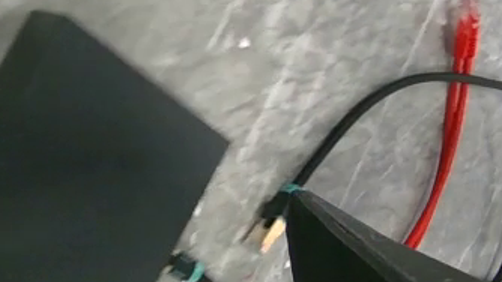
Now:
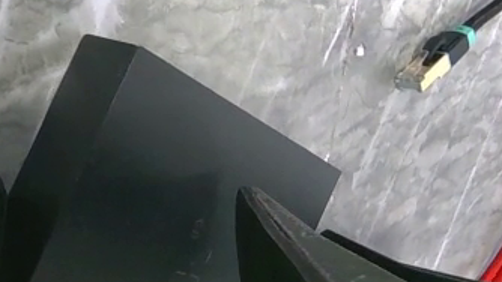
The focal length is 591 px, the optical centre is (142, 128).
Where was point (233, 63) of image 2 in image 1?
[126, 36]
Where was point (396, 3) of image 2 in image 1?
[277, 7]
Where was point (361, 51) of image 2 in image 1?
[244, 43]
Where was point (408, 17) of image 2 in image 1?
[289, 20]
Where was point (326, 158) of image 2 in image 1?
[212, 130]
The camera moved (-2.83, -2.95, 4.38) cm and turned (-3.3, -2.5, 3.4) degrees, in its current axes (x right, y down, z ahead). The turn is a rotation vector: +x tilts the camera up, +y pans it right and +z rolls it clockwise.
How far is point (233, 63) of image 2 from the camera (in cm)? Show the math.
Same point in image 1: (126, 36)
Lens distortion: small
Without the rotation = (126, 36) rotated by (3.3, 2.5, -3.4) degrees = (145, 1)
Parallax in x = 145 - 233 = -88 px
Pixels from centre = 145 - 142 = 3 px
Depth = (focal length · move right - pixels from centre · move ahead) / parallax = (591 · (-2.83) - 3 · 4.38) / (-88) = (-1672.53 - 13.14) / (-88) = -1685.67 / (-88) = 19.2 cm
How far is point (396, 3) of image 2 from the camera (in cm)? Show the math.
Same point in image 1: (277, 7)
Lens distortion: small
Without the rotation = (277, 7) rotated by (3.3, 2.5, -3.4) degrees = (298, -39)
Parallax in x = 298 - 396 = -98 px
Pixels from centre = 298 - 142 = 156 px
Depth = (focal length · move right - pixels from centre · move ahead) / parallax = (591 · (-2.83) - 156 · 4.38) / (-98) = (-1672.53 - 683.28) / (-98) = -2355.81 / (-98) = 24.0 cm
